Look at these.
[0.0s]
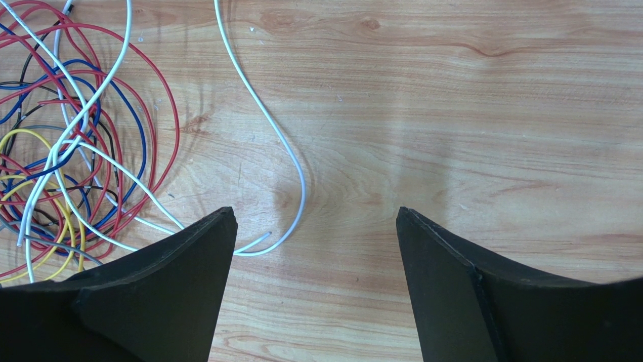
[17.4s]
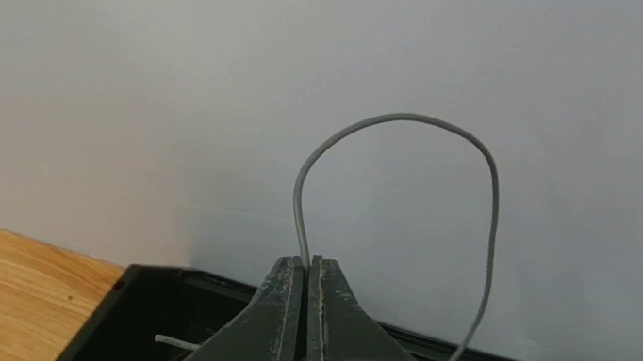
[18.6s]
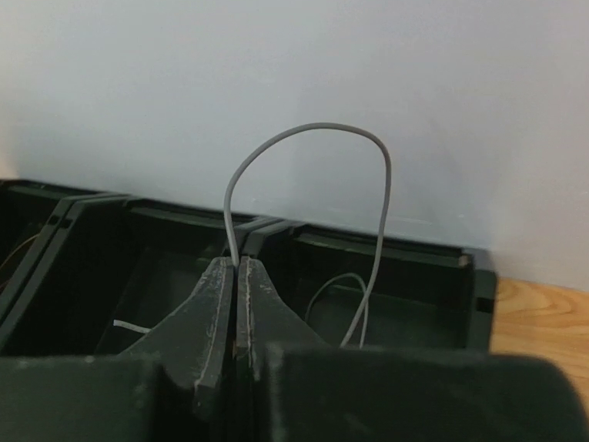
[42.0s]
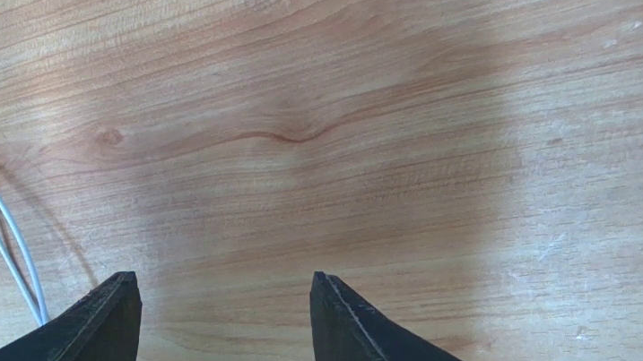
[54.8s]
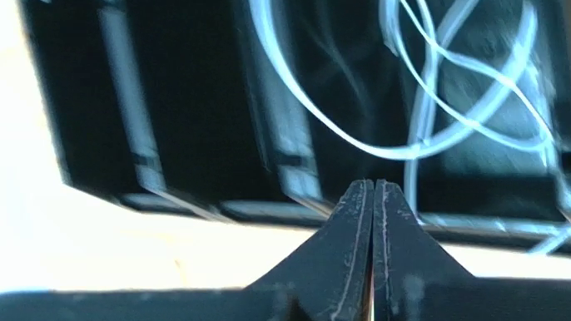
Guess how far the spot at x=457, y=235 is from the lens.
22.1 cm
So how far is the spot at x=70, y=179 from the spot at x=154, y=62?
14.0 cm
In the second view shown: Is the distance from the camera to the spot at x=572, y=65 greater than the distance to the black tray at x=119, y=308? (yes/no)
No
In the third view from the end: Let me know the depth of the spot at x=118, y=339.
33.1 cm
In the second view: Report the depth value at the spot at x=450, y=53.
21.4 cm
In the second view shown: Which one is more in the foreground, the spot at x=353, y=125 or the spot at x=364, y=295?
The spot at x=353, y=125
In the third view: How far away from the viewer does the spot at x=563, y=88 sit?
18.3 cm
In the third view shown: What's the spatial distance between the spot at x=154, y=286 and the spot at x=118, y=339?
4.4 cm
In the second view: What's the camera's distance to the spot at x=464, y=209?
26.7 cm
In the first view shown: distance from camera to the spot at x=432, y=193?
16.9 cm
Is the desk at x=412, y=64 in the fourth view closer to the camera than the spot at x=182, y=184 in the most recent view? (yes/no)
Yes
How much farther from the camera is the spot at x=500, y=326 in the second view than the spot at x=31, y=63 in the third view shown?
6.9 cm
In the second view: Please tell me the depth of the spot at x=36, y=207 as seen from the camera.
45.5 cm
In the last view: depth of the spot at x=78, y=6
40.5 cm
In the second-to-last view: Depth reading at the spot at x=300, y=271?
16.3 cm
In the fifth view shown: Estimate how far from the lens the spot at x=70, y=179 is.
40.8 cm
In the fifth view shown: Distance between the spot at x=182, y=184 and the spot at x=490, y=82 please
18.3 cm
